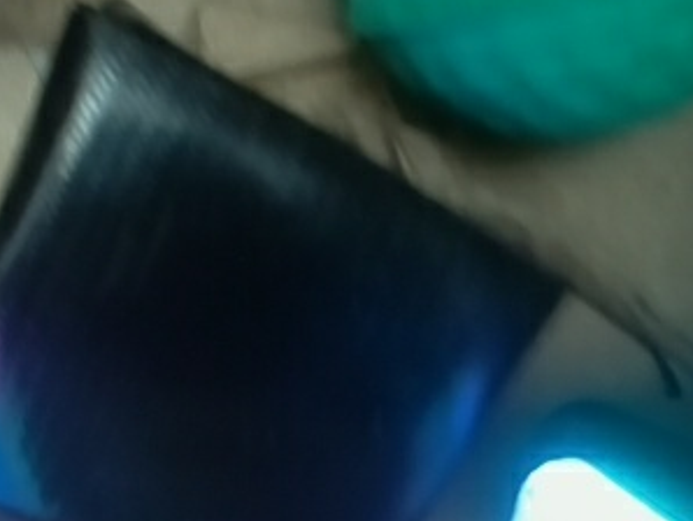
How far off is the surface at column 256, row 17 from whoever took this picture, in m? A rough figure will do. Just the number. 0.08
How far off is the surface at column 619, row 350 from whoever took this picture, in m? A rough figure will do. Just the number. 0.09
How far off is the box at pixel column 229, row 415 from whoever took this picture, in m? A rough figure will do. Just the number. 0.06
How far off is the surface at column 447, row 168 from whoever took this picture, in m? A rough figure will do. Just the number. 0.09
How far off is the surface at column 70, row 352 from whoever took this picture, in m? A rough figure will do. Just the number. 0.06
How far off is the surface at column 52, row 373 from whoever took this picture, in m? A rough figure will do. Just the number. 0.06
